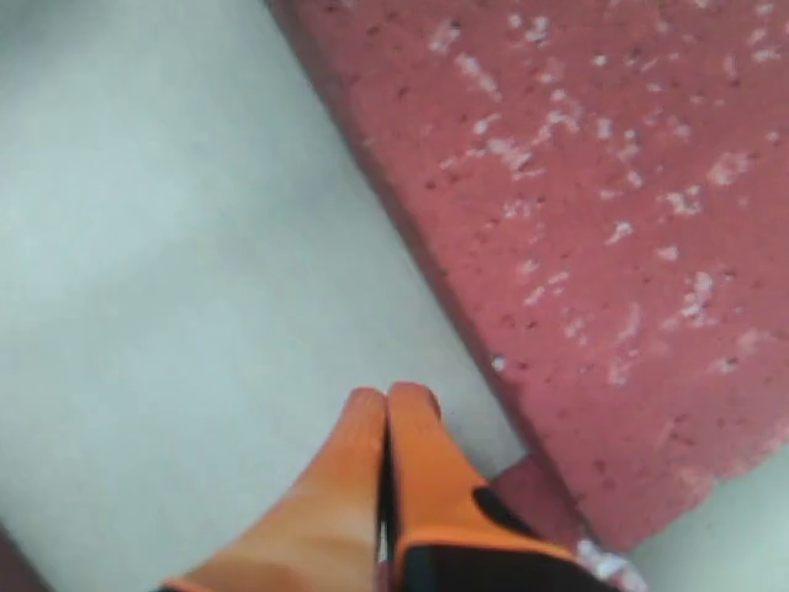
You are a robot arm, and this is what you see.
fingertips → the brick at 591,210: 5.7 centimeters.
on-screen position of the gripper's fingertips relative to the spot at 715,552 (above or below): Above.
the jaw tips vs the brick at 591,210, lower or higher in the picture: Lower.
